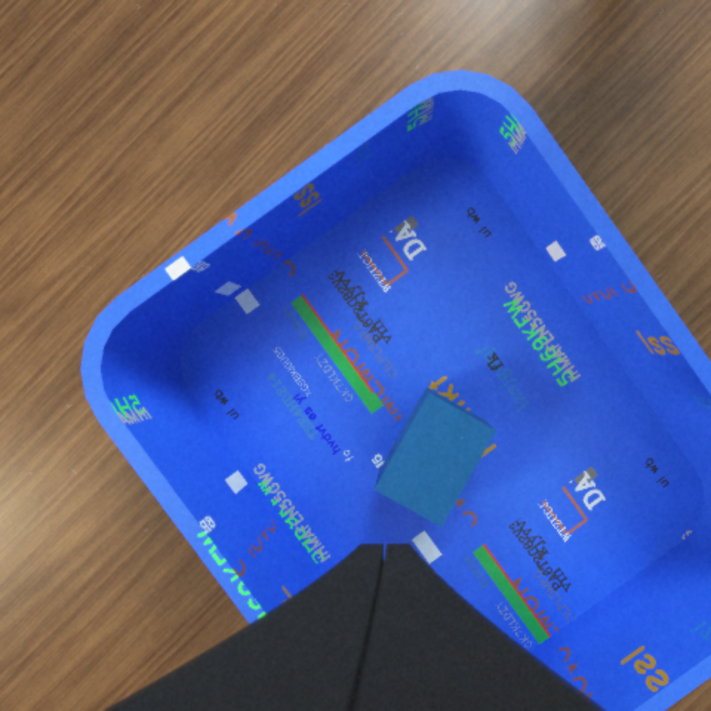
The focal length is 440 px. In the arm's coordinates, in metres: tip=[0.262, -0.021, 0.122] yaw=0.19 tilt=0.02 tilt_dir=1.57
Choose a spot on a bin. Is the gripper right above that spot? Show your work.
Bin: pixel (508, 325)
Going straight down, the gripper lands at: (394, 473)
Offset right in the picture: about 0.060 m
Offset up in the picture: about 0.070 m
Picture right, in the arm's axes = (cos(yaw), sin(yaw)) = (cos(0.19), sin(0.19)) = (0.982, 0.189)
Picture up, in the arm's axes = (-sin(yaw), cos(yaw)) = (-0.189, 0.982)
Move = offset right * picture right + offset up * picture up = 0.060 * (0.982, 0.189) + 0.070 * (-0.189, 0.982) = (0.046, 0.080) m
New position = tip + move = (0.262, -0.021) + (0.046, 0.080) = (0.308, 0.059) m
Distance to move = sqrt(0.046^2 + 0.080^2) = 0.092 m
Lined up (within 0.02 m)? 0.092 >= 0.02, so no
